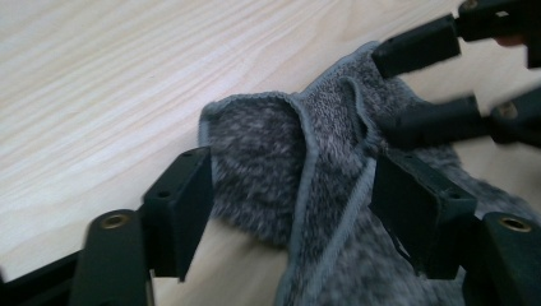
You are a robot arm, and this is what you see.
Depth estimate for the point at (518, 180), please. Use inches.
7.4 in
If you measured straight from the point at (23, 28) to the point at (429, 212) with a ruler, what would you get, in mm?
231 mm
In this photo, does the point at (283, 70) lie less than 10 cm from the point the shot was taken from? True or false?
False
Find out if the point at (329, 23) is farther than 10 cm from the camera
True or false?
True
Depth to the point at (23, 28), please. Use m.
0.167 m
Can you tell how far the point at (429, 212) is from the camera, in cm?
7.0 cm
